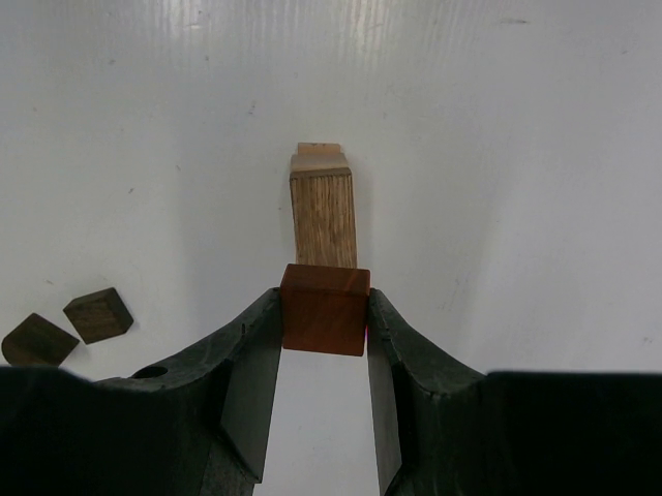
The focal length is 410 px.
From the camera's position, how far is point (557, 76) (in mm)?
235

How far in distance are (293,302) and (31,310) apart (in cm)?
24.0

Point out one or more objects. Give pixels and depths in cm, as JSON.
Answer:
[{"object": "tan oak block", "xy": [323, 219], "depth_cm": 19.9}, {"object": "reddish-brown cube", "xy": [325, 308], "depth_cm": 13.5}]

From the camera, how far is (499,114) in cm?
24.2

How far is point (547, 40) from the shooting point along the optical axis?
0.23 m

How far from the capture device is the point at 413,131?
243mm

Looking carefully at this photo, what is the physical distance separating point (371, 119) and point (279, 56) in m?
0.06

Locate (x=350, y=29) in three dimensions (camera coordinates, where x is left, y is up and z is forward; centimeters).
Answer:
(-0.6, 11.7, 21.9)

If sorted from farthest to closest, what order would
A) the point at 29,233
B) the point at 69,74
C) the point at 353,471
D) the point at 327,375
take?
the point at 353,471, the point at 327,375, the point at 29,233, the point at 69,74

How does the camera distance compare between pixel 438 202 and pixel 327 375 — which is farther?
pixel 327 375

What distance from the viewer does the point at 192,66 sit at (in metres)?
0.22

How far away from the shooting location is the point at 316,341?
0.14 m

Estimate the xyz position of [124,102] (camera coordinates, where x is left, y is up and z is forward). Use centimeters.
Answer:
(12.0, 8.0, 22.6)

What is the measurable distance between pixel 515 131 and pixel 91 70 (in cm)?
24.5

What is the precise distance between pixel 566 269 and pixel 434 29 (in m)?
0.19

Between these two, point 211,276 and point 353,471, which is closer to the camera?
point 211,276

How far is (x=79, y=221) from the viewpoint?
25.1cm

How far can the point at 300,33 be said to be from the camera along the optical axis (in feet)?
0.71
